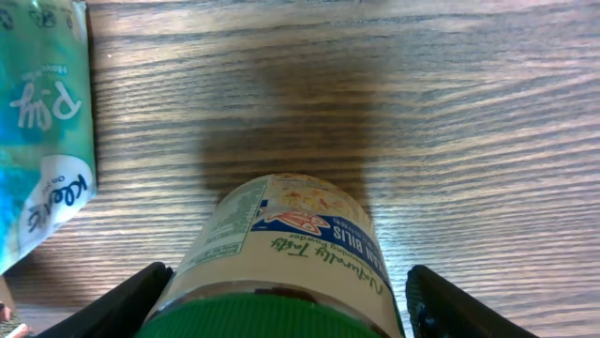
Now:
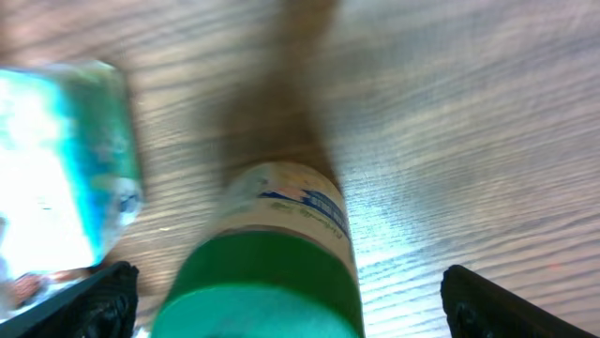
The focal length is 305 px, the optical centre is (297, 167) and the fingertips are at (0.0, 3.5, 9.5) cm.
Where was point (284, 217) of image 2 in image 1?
[292, 265]
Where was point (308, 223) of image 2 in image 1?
[331, 274]
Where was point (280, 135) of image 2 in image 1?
[296, 131]
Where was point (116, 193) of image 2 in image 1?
[51, 177]
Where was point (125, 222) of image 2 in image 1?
[61, 217]
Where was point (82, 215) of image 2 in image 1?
out of view
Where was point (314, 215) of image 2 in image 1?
[339, 257]
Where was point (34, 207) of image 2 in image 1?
out of view
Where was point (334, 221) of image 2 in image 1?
[368, 263]
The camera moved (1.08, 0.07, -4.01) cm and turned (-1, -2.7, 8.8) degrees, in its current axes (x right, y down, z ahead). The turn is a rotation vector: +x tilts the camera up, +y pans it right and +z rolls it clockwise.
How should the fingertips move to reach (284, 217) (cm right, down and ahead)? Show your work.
Match in image 1: (292, 265)
Lens distortion: small
Corrected for the turn = (292, 265) rotated by (1, 2.7, -8.8) degrees = (321, 258)
Disparity in y = 258 - 217 = 41 px
Pixels from centre = 258 - 167 = 91 px
Depth = (focal length * move down - pixels from centre * move ahead) / disparity = (305 * 0.07 - 91 * (-4.01)) / 41 = (21.35 - (-364.91)) / 41 = 386.26 / 41 = 9.4 cm
Right of the camera = (x - centre x) * depth / focal length = (284 - 297) * 9.4 / 305 = -0.4 cm
Down from the camera = (y - centre y) * depth / focal length = (217 - 167) * 9.4 / 305 = 1.5 cm
From the fingertips = (right, down, depth) - fingertips = (-0.4, 1.5, 9.4) - (0.0, 3.5, 9.5) = (-0.4, -2.0, -0.1) cm
If I closed now, would that point be between the fingertips? maybe
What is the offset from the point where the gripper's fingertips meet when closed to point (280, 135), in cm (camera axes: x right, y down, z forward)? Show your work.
Match in image 1: (296, 131)
Lens distortion: small
Corrected for the turn = (296, 131) rotated by (1, 2.7, -8.8) degrees = (304, 125)
Disparity in x = 304 - 280 = 24 px
Pixels from centre = 304 - 297 = 7 px
Depth = (focal length * move right - pixels from centre * move ahead) / disparity = (305 * 1.08 - 7 * (-4.01)) / 24 = (329.4 - (-28.07)) / 24 = 357.47 / 24 = 14.9 cm
Right of the camera = (x - centre x) * depth / focal length = (280 - 297) * 14.9 / 305 = -0.8 cm
Down from the camera = (y - centre y) * depth / focal length = (135 - 167) * 14.9 / 305 = -1.6 cm
From the fingertips = (right, down, depth) - fingertips = (-0.8, -1.6, 14.9) - (0.0, 3.5, 9.5) = (-0.8, -5.1, 5.4) cm
If I closed now, would that point be between the fingertips? no
